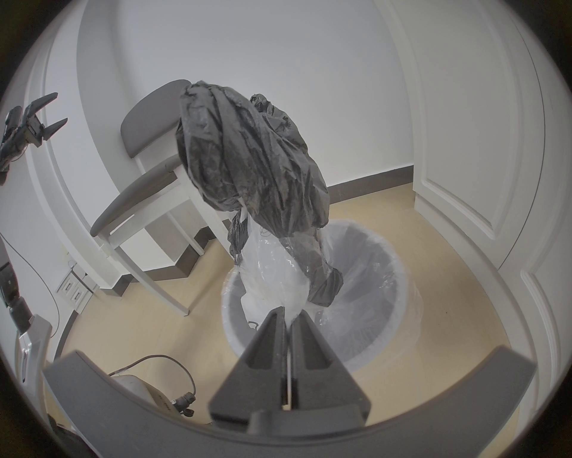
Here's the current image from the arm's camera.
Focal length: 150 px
distant one of pixel x=285, y=94, pixel x=391, y=186: pixel x=391, y=186
distance from camera to pixel x=160, y=131 (m): 0.441
distance from camera to pixel x=169, y=219 (m): 0.644
lens-to-pixel x=164, y=184 distance (m): 0.260
camera-to-pixel x=159, y=140 distance (m): 0.483
viewer distance to pixel x=166, y=254 (m): 0.599
